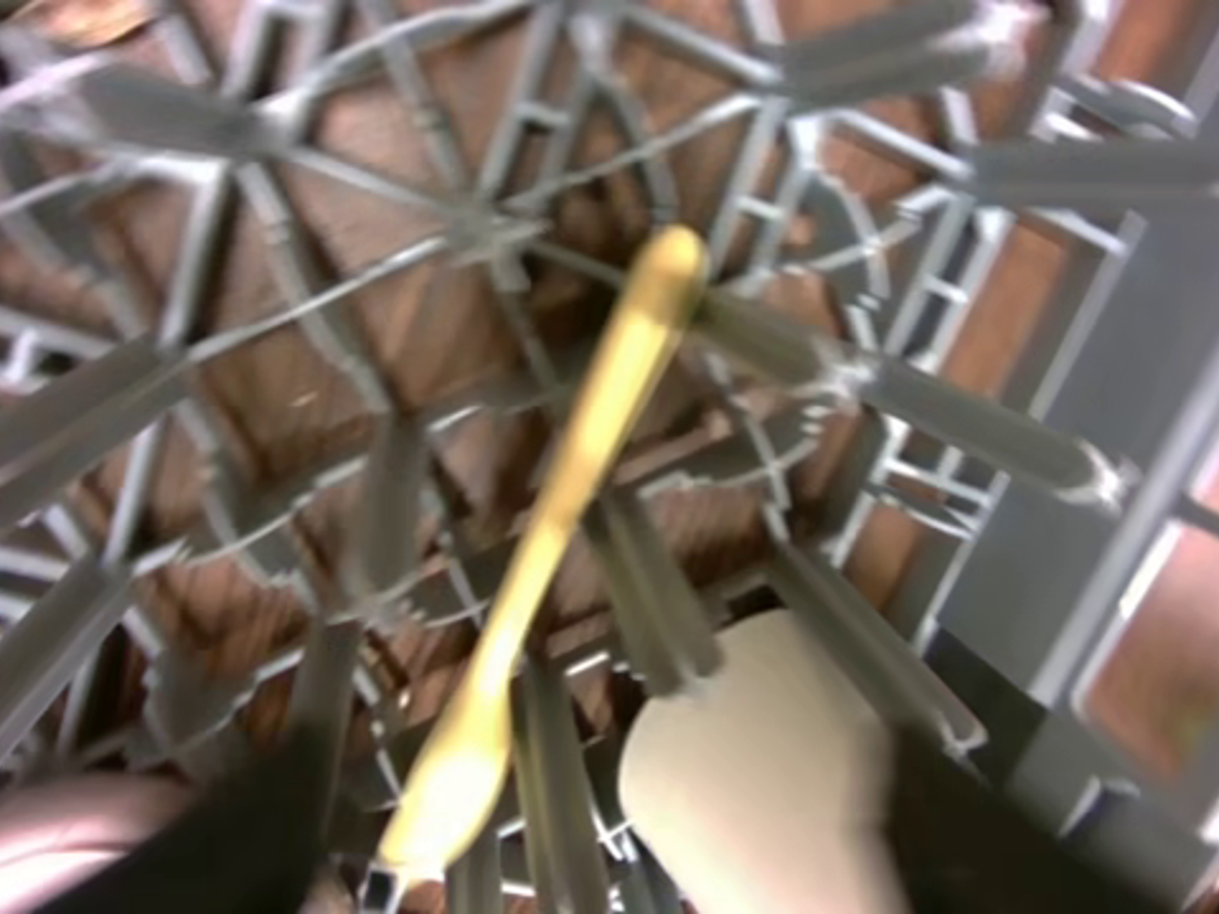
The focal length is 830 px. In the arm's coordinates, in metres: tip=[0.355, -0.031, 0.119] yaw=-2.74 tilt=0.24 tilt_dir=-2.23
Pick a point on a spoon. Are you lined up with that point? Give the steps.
Spoon: pixel (549, 544)
Where the gripper would land: (505, 447)
Gap right in the image: about 0.007 m
Gap up in the image: about -0.014 m
Image right, in the arm's axes = (cos(yaw), sin(yaw)) = (cos(-2.74), sin(-2.74)) = (-0.920, -0.391)
Image up, in the arm's axes = (-sin(yaw), cos(yaw)) = (0.391, -0.920)
Move = gap right * image right + gap up * image up = 0.007 * (-0.920, -0.391) + (-0.014) * (0.391, -0.920) = (-0.012, 0.010) m
Goal = tip + move = (0.355, -0.031) + (-0.012, 0.010) = (0.343, -0.021) m
Distance to move = sqrt((-0.012)^2 + 0.010^2) = 0.016 m
Lined up (within 0.02 m)? 0.016 < 0.02, so yes
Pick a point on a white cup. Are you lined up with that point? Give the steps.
White cup: pixel (752, 765)
Where the gripper would land: (505, 447)
Gap right in the image: about 0.045 m
Gap up in the image: about -0.054 m
Image right, in the arm's axes = (cos(yaw), sin(yaw)) = (cos(-2.74), sin(-2.74)) = (-0.920, -0.391)
Image up, in the arm's axes = (-sin(yaw), cos(yaw)) = (0.391, -0.920)
Move = gap right * image right + gap up * image up = 0.045 * (-0.920, -0.391) + (-0.054) * (0.391, -0.920) = (-0.063, 0.032) m
Goal = tip + move = (0.355, -0.031) + (-0.063, 0.032) = (0.292, 0.001) m
Distance to move = sqrt((-0.063)^2 + 0.032^2) = 0.071 m
Lined up (within 0.02 m)? 0.071 >= 0.02, so no
